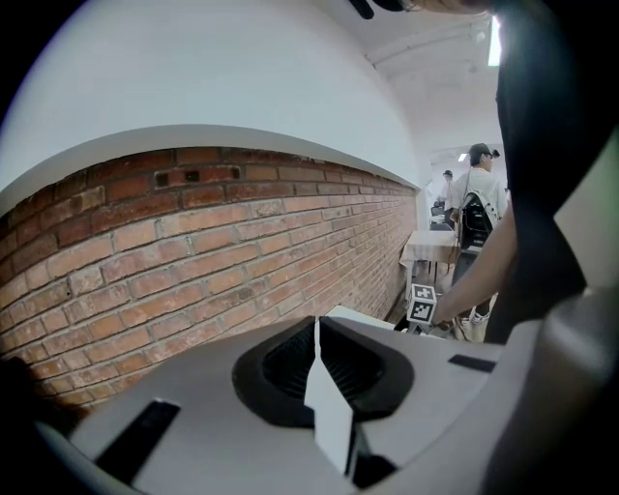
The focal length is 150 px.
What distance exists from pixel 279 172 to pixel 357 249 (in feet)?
1.977

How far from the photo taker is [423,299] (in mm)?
303

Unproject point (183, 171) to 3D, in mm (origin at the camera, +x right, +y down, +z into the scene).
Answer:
(-320, -188, 271)

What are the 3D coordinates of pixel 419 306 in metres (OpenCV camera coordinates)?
(0.273, 0.153, 0.307)

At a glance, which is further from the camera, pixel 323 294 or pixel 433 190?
pixel 433 190

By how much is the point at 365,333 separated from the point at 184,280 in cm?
41.3

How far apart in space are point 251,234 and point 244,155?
0.802 feet

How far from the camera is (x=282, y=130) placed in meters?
0.303

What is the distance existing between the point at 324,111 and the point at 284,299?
2.244ft

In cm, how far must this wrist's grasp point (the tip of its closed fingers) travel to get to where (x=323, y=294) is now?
56.6

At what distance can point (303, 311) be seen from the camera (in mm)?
568

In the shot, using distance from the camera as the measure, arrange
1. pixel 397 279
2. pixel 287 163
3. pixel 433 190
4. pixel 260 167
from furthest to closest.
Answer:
pixel 433 190
pixel 397 279
pixel 287 163
pixel 260 167

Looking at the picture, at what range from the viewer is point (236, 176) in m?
0.369

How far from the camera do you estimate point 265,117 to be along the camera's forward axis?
0.879ft

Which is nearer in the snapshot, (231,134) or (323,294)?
(231,134)

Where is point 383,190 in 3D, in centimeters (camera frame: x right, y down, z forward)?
(60.9, -47.5, 112.2)

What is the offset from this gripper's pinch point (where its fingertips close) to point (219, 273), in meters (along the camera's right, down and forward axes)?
(-0.259, 0.018, 0.245)

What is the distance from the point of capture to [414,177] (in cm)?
162.7

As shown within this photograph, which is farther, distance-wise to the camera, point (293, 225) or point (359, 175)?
point (359, 175)

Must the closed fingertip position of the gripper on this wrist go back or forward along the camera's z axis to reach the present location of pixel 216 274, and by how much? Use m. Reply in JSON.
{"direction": "forward", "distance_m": 0.240}

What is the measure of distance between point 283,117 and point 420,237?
6.488 feet

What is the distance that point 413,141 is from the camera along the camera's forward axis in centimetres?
193.7

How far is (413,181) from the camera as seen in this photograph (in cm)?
154.1

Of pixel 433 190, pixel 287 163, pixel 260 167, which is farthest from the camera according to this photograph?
pixel 433 190

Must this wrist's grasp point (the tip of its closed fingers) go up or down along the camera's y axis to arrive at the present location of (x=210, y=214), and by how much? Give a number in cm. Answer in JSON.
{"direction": "up", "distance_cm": 13.9}

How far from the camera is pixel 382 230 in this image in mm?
1120

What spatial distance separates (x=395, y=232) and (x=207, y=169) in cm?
154.7
